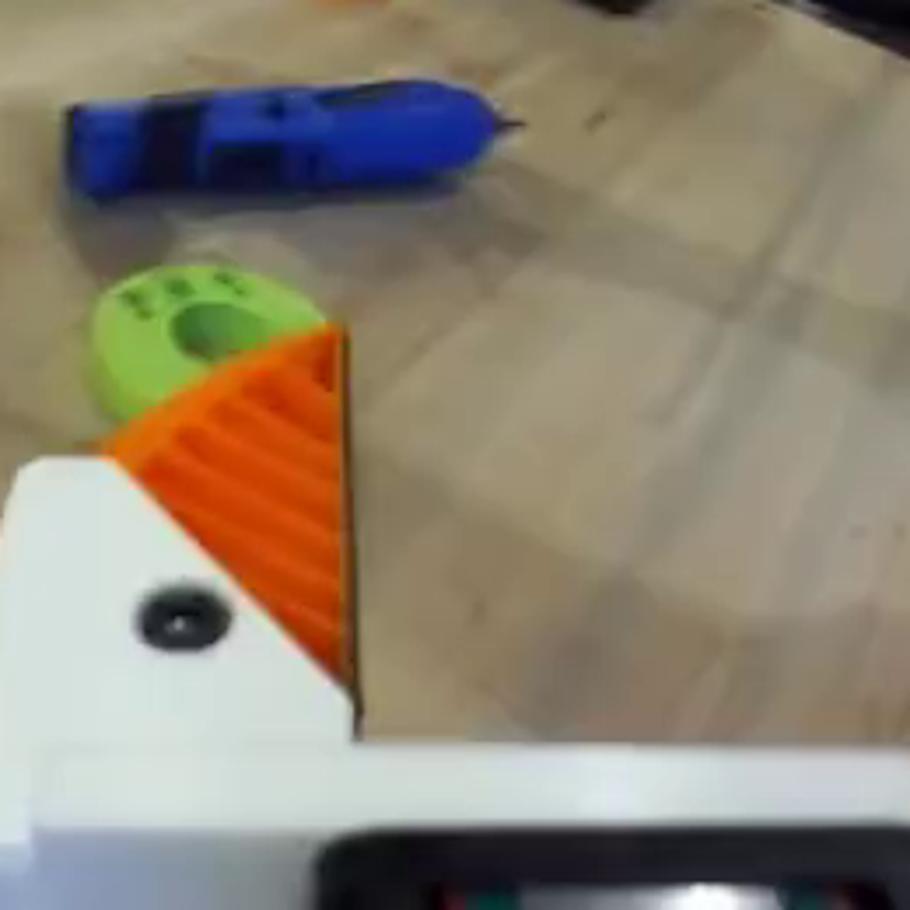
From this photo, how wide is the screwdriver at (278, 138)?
About 4.5 centimetres
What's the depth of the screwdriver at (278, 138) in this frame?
About 52.2 centimetres
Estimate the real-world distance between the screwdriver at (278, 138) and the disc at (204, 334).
About 11.3 centimetres
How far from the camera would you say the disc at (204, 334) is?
About 44.3 centimetres
